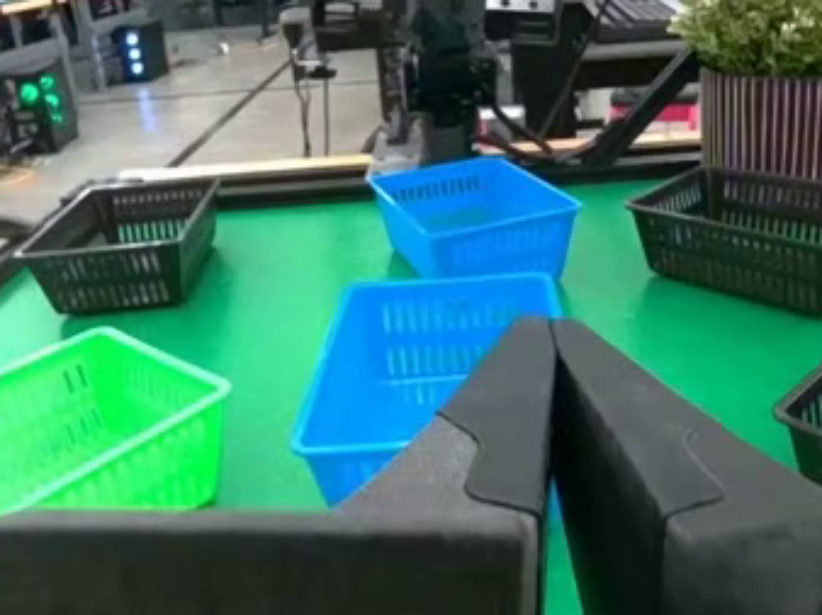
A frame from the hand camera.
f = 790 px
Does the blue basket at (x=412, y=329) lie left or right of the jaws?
Left.
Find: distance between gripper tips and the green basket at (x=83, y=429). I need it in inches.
14.3 in.
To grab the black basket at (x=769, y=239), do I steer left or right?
Right.
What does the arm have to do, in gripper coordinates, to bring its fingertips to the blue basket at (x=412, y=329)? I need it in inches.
Left 1.8 in, then down 5.9 in, then forward 11.7 in.
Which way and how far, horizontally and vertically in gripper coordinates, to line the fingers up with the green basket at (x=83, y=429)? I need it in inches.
Left 8.2 in, then down 6.9 in.
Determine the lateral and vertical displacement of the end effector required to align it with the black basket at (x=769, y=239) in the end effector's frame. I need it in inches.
Right 6.7 in, then down 4.7 in.
